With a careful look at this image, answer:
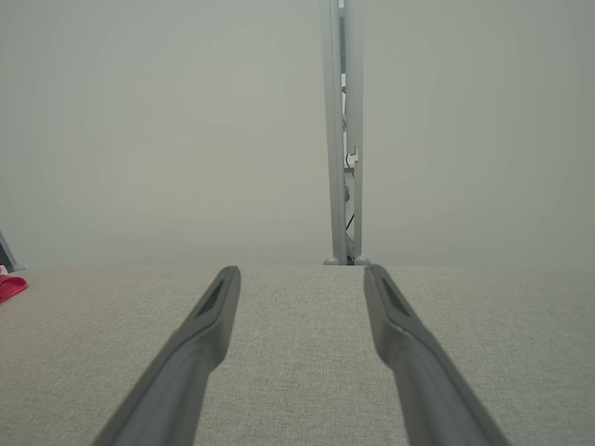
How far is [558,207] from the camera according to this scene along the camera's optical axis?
0.626 meters

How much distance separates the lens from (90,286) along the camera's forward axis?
453mm

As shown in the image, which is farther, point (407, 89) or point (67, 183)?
point (67, 183)

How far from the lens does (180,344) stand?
7.1 cm

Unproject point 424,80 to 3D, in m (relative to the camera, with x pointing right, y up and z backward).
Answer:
(0.244, 0.274, -0.604)

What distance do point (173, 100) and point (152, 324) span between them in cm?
52.6

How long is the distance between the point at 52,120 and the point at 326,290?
787mm

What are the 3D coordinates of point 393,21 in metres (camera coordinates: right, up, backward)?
(0.178, 0.371, -0.584)

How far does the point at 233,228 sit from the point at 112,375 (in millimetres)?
511

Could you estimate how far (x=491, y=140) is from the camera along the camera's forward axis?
61.3 centimetres

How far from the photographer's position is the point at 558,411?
200mm

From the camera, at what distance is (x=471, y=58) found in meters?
0.579

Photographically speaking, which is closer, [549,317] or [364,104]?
[549,317]

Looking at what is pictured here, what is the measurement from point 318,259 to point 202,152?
0.369 m

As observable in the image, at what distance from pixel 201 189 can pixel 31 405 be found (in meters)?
0.551

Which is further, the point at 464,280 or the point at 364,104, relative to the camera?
the point at 364,104

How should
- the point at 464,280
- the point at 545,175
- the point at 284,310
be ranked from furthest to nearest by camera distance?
the point at 545,175
the point at 464,280
the point at 284,310

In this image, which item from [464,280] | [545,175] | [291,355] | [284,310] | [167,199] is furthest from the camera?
[167,199]

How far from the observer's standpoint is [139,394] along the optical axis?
5.8cm

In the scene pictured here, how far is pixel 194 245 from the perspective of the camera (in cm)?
79.0

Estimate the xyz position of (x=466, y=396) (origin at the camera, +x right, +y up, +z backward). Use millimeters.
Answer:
(34, -35, -59)

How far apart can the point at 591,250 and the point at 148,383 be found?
34.94 inches

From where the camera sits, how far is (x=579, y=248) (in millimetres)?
644
